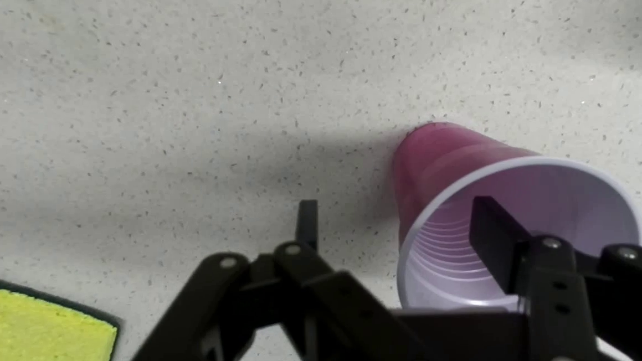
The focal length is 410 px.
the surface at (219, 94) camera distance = 0.25 metres.
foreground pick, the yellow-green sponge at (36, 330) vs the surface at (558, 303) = The surface at (558, 303).
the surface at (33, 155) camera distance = 0.26 metres.
